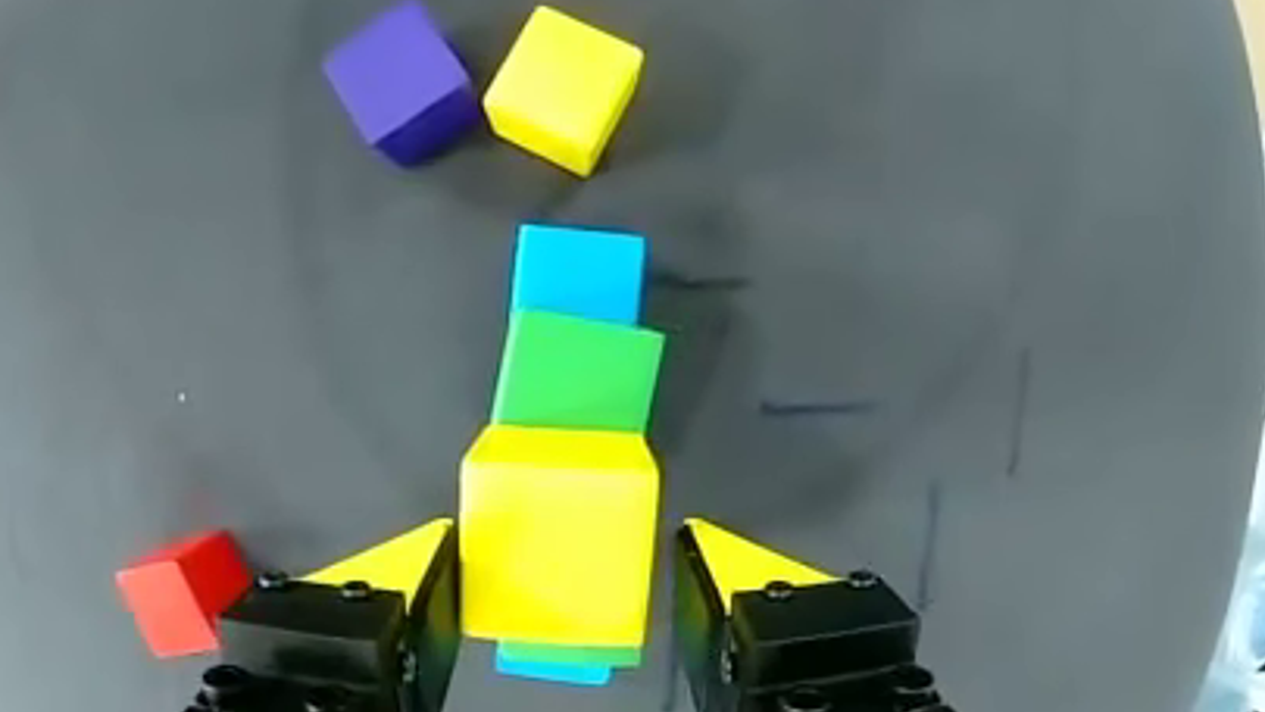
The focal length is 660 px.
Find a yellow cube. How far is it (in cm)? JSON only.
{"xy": [560, 92], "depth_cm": 15.5}
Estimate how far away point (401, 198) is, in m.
0.18
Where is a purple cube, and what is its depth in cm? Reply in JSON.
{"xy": [395, 70], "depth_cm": 15.6}
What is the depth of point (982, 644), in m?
0.18
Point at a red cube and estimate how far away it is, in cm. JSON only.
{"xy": [179, 585], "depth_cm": 15.0}
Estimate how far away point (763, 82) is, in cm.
18.6
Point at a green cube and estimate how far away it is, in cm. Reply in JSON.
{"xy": [576, 373], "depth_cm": 12.4}
